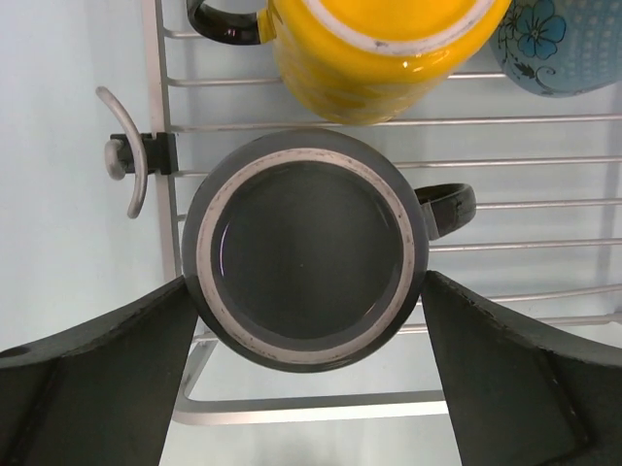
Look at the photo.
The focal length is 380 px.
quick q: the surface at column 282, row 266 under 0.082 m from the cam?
No
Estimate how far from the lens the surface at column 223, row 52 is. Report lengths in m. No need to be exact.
The depth is 0.24 m.
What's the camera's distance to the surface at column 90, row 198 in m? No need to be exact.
Roughly 0.25 m.
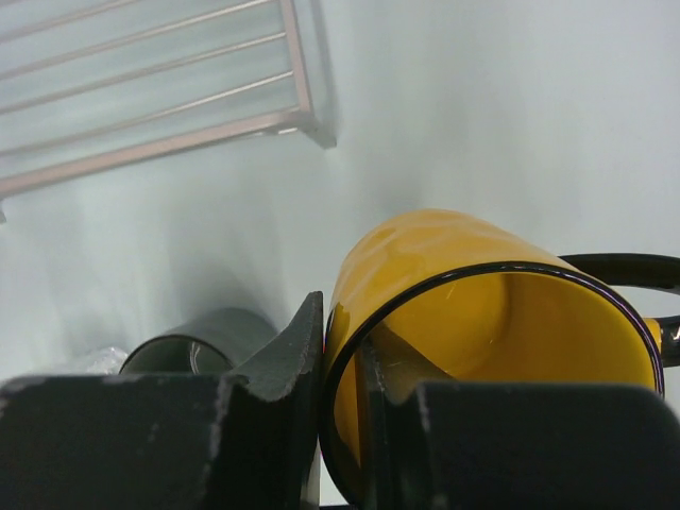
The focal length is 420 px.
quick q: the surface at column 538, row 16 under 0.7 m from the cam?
Yes
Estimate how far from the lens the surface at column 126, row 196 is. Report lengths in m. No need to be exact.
The depth is 0.33 m.
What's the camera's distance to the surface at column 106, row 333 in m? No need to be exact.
Roughly 0.35 m.
